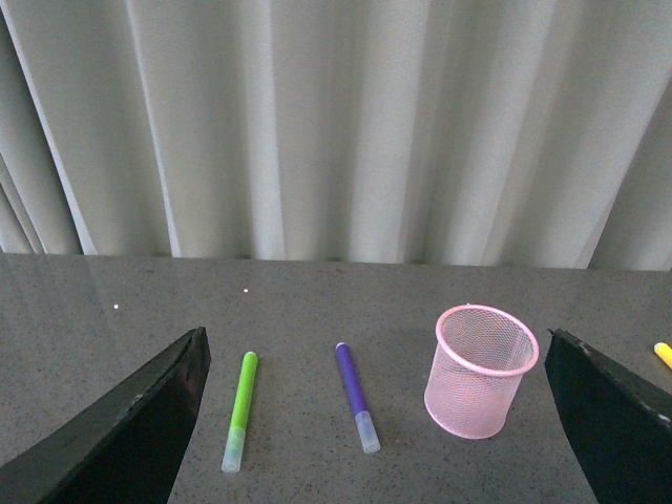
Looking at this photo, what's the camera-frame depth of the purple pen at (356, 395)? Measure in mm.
Roughly 421 millimetres.
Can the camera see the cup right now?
Yep
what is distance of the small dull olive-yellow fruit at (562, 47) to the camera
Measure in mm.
I can't find the small dull olive-yellow fruit in this picture.
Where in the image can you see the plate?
I don't see a plate.
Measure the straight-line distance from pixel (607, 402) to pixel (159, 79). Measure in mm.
I'd say 551 millimetres.
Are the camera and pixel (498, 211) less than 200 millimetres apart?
Nope
